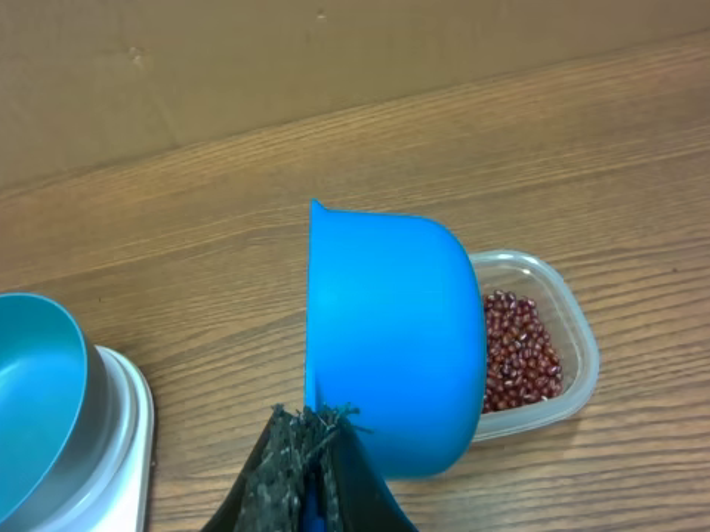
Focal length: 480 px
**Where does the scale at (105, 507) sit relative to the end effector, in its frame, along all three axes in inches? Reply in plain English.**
Head 6 inches to the left, 8 inches down and 6 inches forward.

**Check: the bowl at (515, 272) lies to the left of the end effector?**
No.

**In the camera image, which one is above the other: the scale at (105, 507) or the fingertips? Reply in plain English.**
The fingertips appear above the scale at (105, 507) in the camera image.

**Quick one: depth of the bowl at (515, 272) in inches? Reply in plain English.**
That's 13 inches.

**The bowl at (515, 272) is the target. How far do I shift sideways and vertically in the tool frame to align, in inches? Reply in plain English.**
In the gripper's frame, pointing the fingers straight at the bowl at (515, 272) calls for a shift of 5 inches to the right and 3 inches down.

